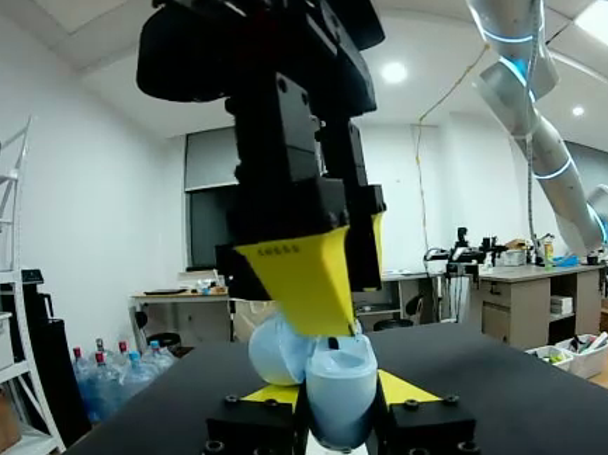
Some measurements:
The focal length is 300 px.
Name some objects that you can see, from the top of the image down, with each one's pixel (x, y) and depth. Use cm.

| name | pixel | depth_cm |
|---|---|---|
| grey desk | [510, 305] | 161.6 |
| white storage bin | [560, 358] | 130.0 |
| plastic water bottle | [139, 374] | 129.4 |
| plastic water bottle | [108, 386] | 118.4 |

